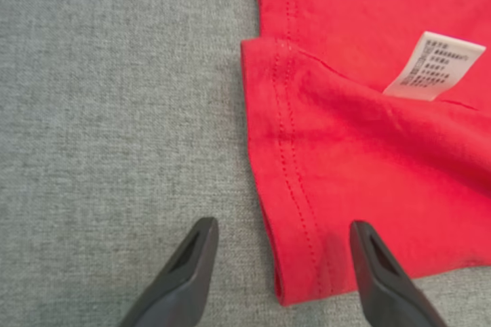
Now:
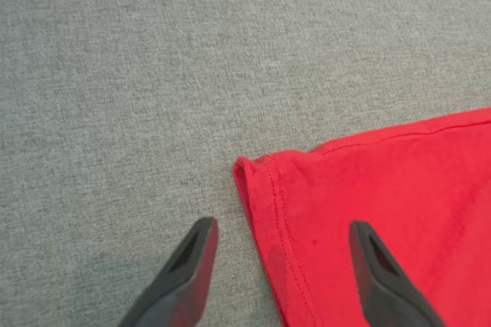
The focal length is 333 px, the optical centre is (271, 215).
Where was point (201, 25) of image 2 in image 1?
out of view
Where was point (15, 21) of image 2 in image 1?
out of view
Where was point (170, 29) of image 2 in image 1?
out of view
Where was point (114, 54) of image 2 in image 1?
out of view
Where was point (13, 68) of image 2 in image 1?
out of view
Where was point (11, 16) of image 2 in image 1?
out of view
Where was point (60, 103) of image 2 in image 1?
out of view
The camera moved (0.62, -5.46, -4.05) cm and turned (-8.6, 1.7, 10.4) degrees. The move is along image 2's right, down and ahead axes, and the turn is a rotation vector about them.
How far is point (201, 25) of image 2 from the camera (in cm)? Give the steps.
Same point in image 1: out of view, so can't triangulate
Estimated depth ≈ 17.4 cm
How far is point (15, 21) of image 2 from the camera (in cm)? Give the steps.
Same point in image 1: out of view, so can't triangulate
Estimated depth ≈ 15.0 cm
